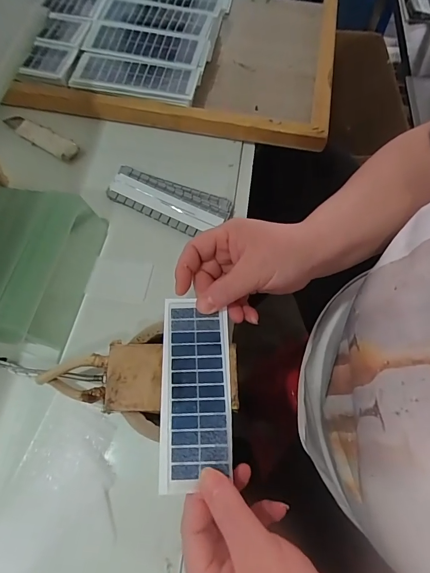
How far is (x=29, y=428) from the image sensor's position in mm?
298

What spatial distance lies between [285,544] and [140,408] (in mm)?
128

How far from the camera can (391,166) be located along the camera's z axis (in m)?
0.355

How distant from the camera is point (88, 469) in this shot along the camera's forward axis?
286 mm

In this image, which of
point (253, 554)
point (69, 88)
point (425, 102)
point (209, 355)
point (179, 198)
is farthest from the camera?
point (425, 102)

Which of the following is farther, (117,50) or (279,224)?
(117,50)

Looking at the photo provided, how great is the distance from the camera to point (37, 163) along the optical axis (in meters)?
0.422

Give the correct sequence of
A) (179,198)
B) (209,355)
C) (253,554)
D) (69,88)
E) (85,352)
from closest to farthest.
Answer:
(253,554), (209,355), (85,352), (179,198), (69,88)

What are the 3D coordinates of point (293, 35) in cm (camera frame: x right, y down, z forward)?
(11.1, -35.4, 51.3)

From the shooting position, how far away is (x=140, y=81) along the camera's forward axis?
429 mm

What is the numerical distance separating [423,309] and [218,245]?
0.516ft

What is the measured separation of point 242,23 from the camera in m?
0.523

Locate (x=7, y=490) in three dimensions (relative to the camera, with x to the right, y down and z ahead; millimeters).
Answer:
(-159, 156, 279)

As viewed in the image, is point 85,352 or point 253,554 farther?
point 85,352

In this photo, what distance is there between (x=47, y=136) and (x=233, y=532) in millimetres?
436

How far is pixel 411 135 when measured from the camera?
14.49 inches

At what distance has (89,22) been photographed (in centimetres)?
46.1

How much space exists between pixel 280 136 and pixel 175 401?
1.047 ft

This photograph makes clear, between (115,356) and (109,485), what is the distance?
10.0 cm

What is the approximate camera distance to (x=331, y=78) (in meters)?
0.448

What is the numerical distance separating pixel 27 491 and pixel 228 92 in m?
0.475

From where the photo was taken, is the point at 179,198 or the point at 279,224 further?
the point at 179,198

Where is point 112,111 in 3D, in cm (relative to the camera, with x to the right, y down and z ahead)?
(-12.2, -21.0, 43.5)
